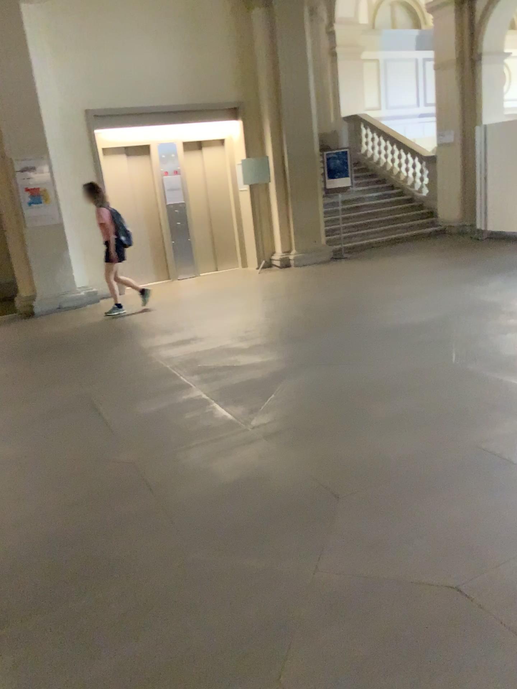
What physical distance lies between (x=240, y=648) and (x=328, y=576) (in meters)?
0.46

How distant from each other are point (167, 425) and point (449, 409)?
5.84 ft

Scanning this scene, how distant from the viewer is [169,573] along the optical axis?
2275mm

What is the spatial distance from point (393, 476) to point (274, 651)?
3.88 feet

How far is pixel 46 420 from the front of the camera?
13.3 ft

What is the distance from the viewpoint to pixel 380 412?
3.54 meters

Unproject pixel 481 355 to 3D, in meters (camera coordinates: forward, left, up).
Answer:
(4.34, -1.71, -0.14)

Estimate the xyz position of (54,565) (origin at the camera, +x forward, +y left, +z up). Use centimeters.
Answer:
(242, 86, -97)

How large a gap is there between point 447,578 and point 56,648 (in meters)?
1.39

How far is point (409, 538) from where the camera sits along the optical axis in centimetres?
232

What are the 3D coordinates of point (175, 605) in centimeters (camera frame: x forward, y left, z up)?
(209, 30, -99)

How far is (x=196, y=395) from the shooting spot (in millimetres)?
4164

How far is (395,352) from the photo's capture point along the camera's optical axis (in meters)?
4.55

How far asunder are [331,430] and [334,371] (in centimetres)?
100

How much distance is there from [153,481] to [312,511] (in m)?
0.90

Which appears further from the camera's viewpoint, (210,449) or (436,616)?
(210,449)

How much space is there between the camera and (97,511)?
9.15 feet

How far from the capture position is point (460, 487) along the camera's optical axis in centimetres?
264

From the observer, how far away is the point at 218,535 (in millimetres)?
2482
